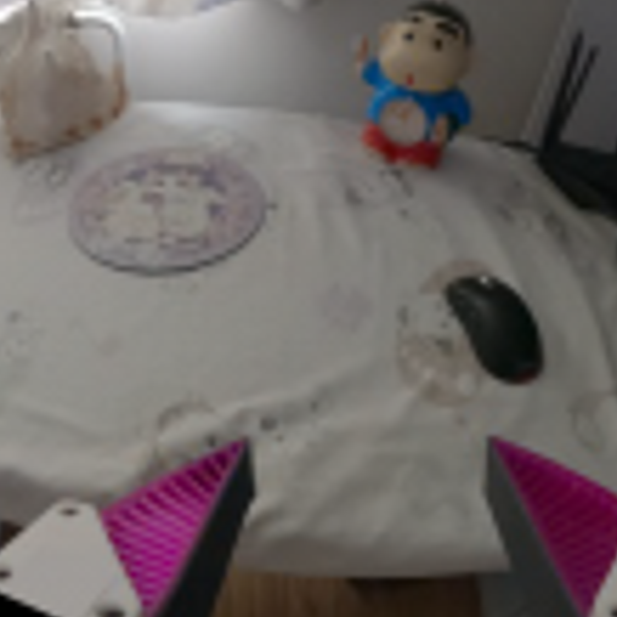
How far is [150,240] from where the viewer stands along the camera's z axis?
0.482 meters

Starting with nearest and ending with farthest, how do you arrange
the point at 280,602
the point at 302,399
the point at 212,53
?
1. the point at 302,399
2. the point at 212,53
3. the point at 280,602

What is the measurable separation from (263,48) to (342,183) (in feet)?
1.449

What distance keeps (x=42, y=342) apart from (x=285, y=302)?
22.4 cm

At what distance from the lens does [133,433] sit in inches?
13.48

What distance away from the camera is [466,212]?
1.924 feet

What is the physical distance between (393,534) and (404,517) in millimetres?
15

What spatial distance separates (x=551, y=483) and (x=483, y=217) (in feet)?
1.692

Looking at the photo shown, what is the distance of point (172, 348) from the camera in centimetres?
40.1

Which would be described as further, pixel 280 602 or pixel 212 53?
pixel 280 602

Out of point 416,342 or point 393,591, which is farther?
point 393,591

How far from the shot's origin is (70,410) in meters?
0.345

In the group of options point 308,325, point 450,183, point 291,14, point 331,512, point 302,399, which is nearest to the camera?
point 331,512

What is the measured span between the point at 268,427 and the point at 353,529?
0.098 metres

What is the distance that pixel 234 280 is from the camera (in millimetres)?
463

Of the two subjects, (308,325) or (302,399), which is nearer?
(302,399)

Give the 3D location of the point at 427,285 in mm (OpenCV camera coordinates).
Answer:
(119, -22, 488)

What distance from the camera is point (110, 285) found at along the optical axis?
435 millimetres

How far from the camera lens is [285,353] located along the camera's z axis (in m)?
0.413

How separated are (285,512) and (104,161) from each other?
470 mm

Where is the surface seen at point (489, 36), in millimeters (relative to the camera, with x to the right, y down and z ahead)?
(335, -515, 796)

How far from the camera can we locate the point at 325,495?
331mm

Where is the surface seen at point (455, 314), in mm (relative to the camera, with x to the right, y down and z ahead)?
(141, 7, 463)
